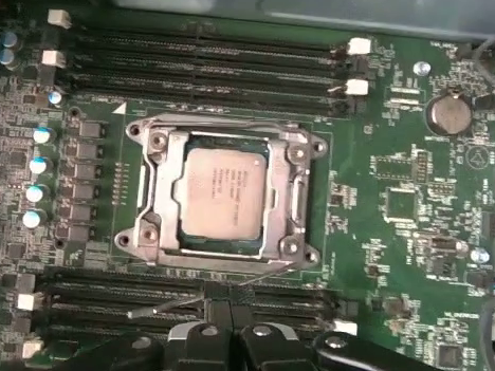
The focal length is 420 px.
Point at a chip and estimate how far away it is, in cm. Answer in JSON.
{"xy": [223, 190], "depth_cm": 20.8}
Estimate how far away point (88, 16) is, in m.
0.222
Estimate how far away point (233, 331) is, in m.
0.119
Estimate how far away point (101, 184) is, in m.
0.215
